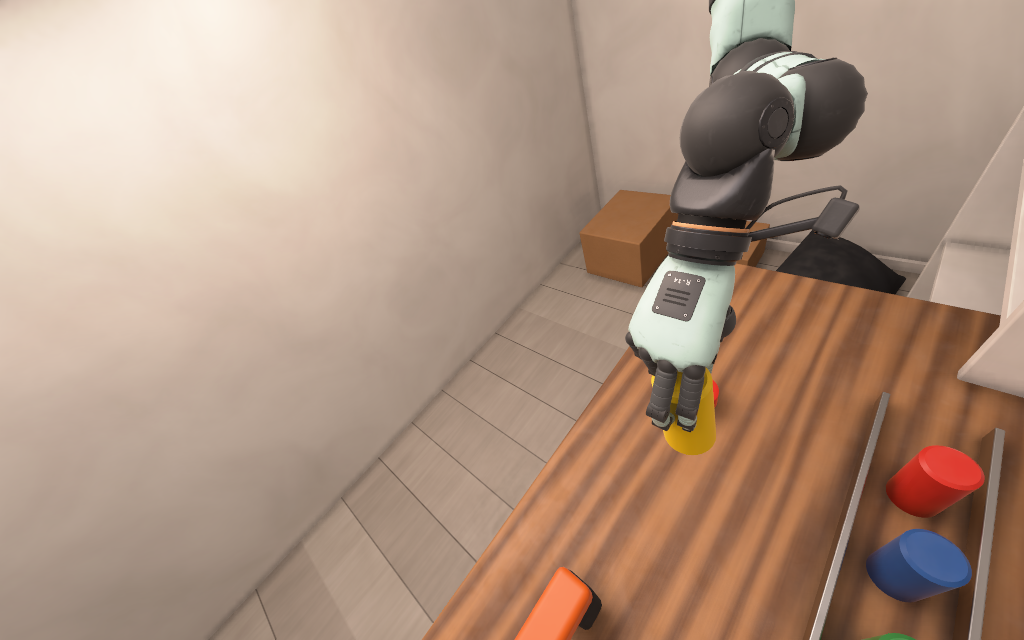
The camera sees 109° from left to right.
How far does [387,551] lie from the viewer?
4.827 feet

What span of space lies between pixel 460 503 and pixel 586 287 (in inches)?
51.91

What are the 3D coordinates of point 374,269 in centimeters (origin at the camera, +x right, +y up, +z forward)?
(-54.6, 20.1, 146.8)

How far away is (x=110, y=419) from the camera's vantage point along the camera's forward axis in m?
1.030

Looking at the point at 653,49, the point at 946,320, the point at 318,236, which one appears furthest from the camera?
the point at 653,49

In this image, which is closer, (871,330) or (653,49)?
(871,330)

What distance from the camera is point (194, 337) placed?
1112 millimetres

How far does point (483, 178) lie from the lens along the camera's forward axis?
1.725 m

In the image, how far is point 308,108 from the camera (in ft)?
3.746

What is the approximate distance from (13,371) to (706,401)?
146.7 centimetres

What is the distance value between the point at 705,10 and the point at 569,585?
2.013 meters

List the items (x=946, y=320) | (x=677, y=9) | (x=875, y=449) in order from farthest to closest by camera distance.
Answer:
(x=677, y=9), (x=946, y=320), (x=875, y=449)

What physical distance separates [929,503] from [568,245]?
2064mm

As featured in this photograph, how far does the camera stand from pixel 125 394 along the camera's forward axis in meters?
1.037

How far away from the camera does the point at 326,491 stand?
5.346 feet

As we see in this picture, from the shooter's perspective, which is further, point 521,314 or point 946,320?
point 521,314

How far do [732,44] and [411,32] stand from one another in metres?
1.219

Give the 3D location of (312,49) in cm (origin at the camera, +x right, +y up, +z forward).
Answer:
(-59.6, 80.8, 110.3)

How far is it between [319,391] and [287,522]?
59.1cm

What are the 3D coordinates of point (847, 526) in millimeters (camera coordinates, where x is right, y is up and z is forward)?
(456, -281, 503)

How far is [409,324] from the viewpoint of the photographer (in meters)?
1.676

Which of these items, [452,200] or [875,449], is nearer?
[875,449]

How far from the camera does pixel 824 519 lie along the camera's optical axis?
542mm
